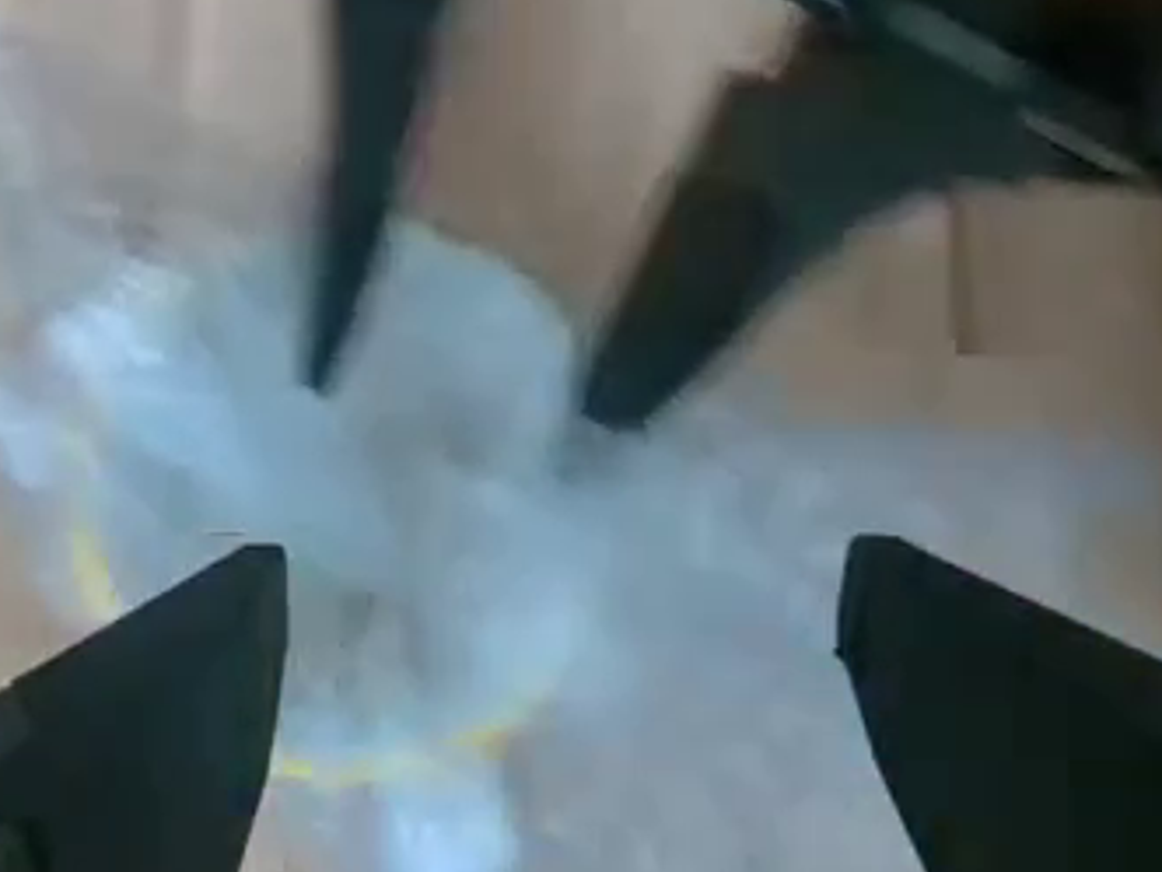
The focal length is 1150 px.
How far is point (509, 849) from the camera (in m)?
0.282
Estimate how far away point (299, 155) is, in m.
0.298
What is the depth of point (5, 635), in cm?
26.1
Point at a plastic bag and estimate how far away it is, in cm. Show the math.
Pixel: (579, 796)
Edges: (273, 799), (481, 252)
Size in the image = √((481 - 273)² + (799 - 252)²) = 585 px
Physical size ≈ 14.7 cm
Distance = focal length × physical size / size in the image = 1150 × 14.7 / 585 = 28.9 cm
